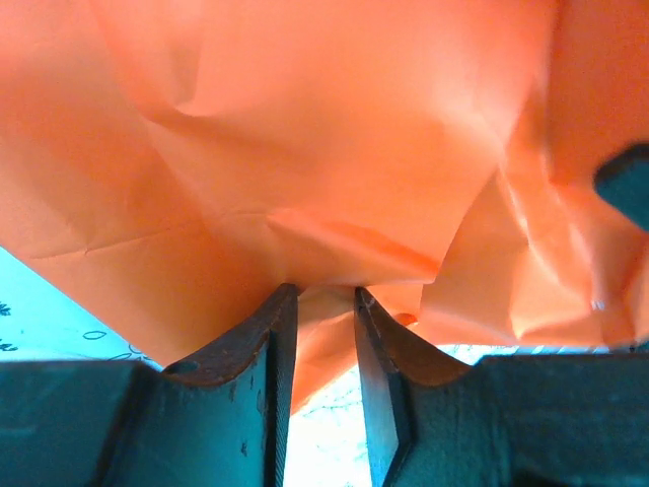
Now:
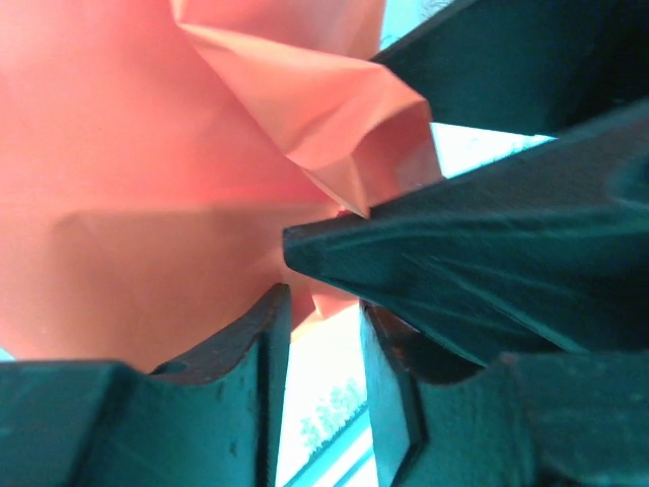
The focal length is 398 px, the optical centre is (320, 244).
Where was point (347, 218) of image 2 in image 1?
moved
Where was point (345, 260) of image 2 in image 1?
moved
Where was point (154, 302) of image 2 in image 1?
hidden
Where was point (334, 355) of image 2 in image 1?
[331, 464]
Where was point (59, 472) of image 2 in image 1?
on the gripper
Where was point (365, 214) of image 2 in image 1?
moved
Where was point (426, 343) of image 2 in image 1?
on the gripper
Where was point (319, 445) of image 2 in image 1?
out of view
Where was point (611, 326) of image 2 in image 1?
out of view
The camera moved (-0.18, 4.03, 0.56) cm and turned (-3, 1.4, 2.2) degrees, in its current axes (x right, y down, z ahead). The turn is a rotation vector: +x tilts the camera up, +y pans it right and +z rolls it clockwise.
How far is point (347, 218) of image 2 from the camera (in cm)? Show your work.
Same point in image 1: it moved, so can't triangulate
Estimated depth ≈ 8.8 cm
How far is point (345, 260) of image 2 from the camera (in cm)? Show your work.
Same point in image 1: it moved, so can't triangulate
Estimated depth ≈ 9.0 cm
